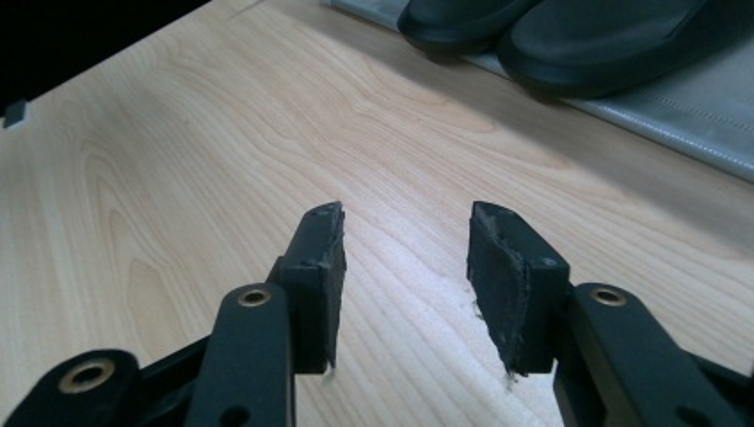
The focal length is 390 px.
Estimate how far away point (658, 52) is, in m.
0.21
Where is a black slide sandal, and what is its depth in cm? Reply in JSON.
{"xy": [585, 48], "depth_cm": 21.4}
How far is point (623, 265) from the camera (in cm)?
17.4
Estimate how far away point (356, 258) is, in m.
0.21
